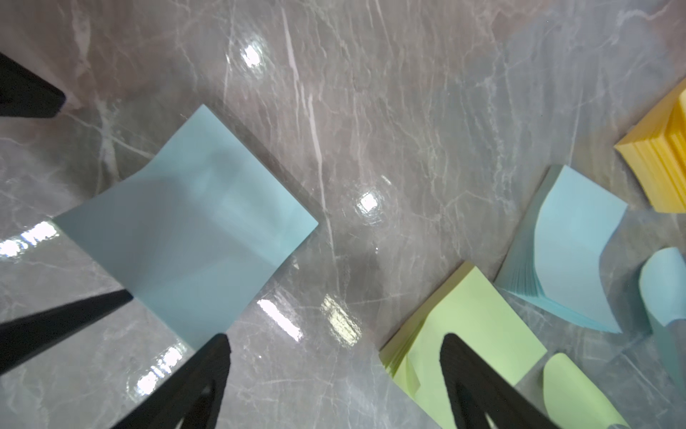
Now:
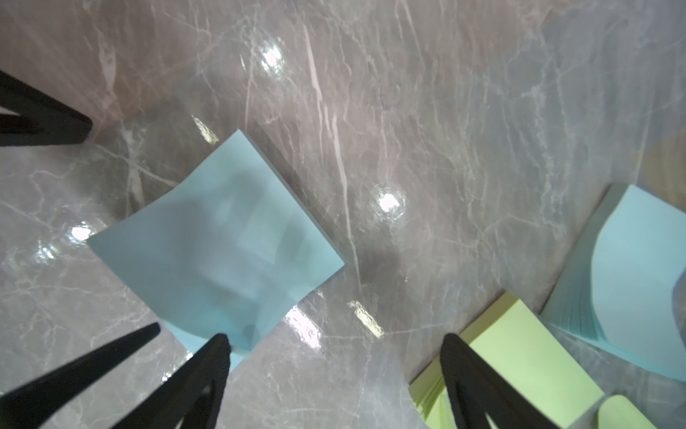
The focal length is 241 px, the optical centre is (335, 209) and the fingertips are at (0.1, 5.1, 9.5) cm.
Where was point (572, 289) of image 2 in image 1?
[519, 258]
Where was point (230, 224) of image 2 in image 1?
[206, 198]
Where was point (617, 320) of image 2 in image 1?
[557, 285]
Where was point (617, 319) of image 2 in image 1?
[557, 285]
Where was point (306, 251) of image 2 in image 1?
[282, 222]
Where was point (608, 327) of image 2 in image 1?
[549, 292]
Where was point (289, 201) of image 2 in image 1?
[266, 174]
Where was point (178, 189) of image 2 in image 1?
[153, 163]
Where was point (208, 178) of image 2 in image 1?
[185, 154]
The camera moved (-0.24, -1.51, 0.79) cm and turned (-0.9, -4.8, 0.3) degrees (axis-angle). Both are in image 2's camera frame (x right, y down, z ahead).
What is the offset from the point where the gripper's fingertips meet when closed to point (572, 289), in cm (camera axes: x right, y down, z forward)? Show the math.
In image 1: (519, 258)
Lens distortion: small
Without the rotation = (519, 258) rotated by (0.9, 4.8, -0.3) degrees = (553, 256)
Disparity in y = 256 − 289 = -33 px
Pixels from centre = 256 − 209 = 47 px
Depth = (focal length × move down − pixels from centre × move ahead) ÷ disparity = (241 × (-1.51) − 47 × 0.79) ÷ (-33) = (-363.91 − 37.13) ÷ (-33) = -401.04 ÷ (-33) = 12.2 cm
Right of the camera ≈ 12.0 cm
Down from the camera ≈ 3.8 cm
From the fingertips = (right, down, depth) − fingertips = (12.0, 3.8, 12.2) − (0.1, 5.1, 9.5) = (11.9, -1.3, 2.7) cm
Would closing now pinch that exact spot? no
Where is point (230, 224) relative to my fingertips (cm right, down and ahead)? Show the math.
In image 1: (206, 198)
Lens distortion: small, but non-square pixels can throw off triangulation
Depth ≈ 11.7 cm
Right of the camera = (x − centre x) × depth ÷ focal length = (230 − 335) × 11.7 ÷ 241 = -5.1 cm
Down from the camera = (y − centre y) × depth ÷ focal length = (224 − 209) × 11.7 ÷ 241 = 0.7 cm
From the fingertips = (right, down, depth) − fingertips = (-5.1, 0.7, 11.7) − (0.1, 5.1, 9.5) = (-5.2, -4.4, 2.2) cm
Would closing now pinch that exact spot? no
